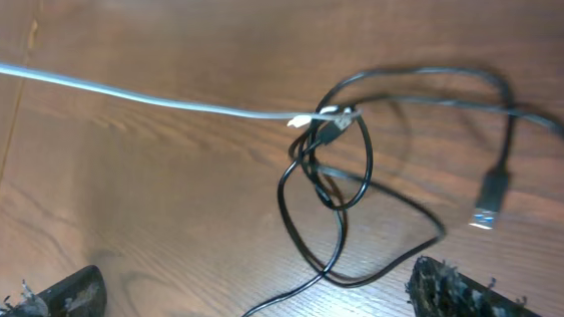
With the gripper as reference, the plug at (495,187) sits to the right.
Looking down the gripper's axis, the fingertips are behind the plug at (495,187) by 14.1 centimeters.
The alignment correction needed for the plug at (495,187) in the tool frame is 18.0 centimeters to the right and 3.2 centimeters down.
